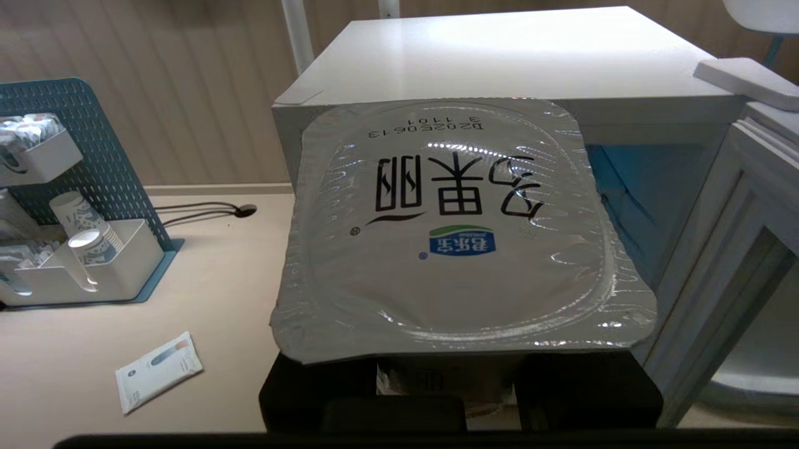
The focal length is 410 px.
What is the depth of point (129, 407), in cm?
62.7
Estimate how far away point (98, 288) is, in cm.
79.1
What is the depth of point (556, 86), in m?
0.31
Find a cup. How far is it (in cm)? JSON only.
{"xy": [78, 217], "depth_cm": 77.4}
